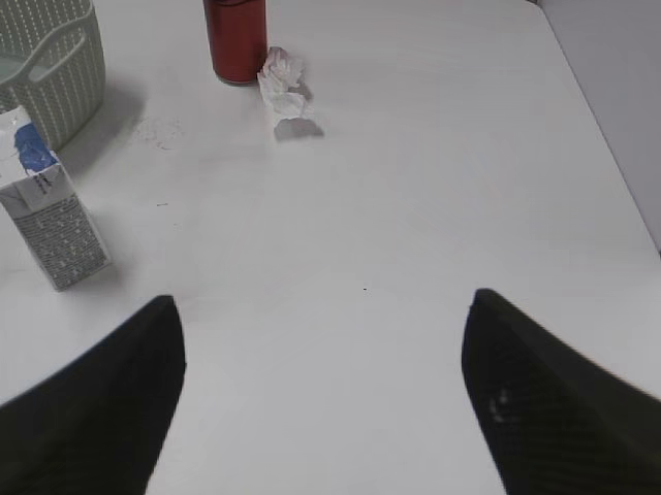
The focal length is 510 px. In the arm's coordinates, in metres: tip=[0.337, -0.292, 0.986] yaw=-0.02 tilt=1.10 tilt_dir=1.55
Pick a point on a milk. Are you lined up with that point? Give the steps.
Milk: pixel (46, 211)
Going straight down, the gripper lands: below the image
Error right in the image ≈ -0.160 m
Error up in the image ≈ 0.141 m
Image right, in the arm's axes = (cos(yaw), sin(yaw)) = (cos(-0.02), sin(-0.02)) = (1.000, -0.020)
Image up, in the arm's axes = (-sin(yaw), cos(yaw)) = (0.020, 1.000)
Move = error right · image right + error up · image up = -0.160 · (1.000, -0.020) + 0.141 · (0.020, 1.000) = (-0.157, 0.144) m
Target = tip + move = (0.337, -0.292) + (-0.157, 0.144) = (0.180, -0.148) m
Length of the move = √((-0.157)² + 0.144²) = 0.213 m
Lined up (within 0.02 m)? 0.213 ≥ 0.02, so no
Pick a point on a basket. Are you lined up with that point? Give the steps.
Basket: pixel (51, 63)
Going straight down, the gripper lands: below the image
Error right in the image ≈ -0.199 m
Error up in the image ≈ 0.280 m
Image right, in the arm's axes = (cos(yaw), sin(yaw)) = (cos(-0.02), sin(-0.02)) = (1.000, -0.020)
Image up, in the arm's axes = (-sin(yaw), cos(yaw)) = (0.020, 1.000)
Move = error right · image right + error up · image up = -0.199 · (1.000, -0.020) + 0.280 · (0.020, 1.000) = (-0.193, 0.284) m
Target = tip + move = (0.337, -0.292) + (-0.193, 0.284) = (0.144, -0.008) m
Length of the move = √((-0.193)² + 0.284²) = 0.343 m
Lined up (within 0.02 m)? 0.343 ≥ 0.02, so no
